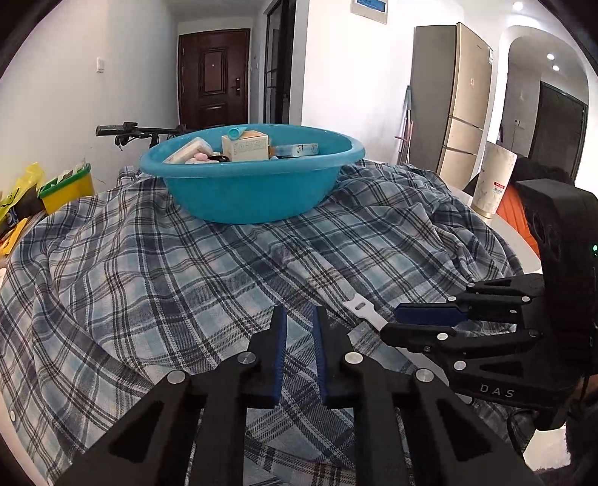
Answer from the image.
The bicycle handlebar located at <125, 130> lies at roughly 0.522 meters from the camera.
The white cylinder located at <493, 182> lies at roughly 0.353 meters from the camera.
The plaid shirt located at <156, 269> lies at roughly 0.209 meters from the camera.
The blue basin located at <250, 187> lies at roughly 0.231 meters from the camera.
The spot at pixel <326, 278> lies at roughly 0.216 meters from the camera.
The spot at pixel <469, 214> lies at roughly 0.296 meters from the camera.
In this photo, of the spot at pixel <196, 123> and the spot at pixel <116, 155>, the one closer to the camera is the spot at pixel <116, 155>.
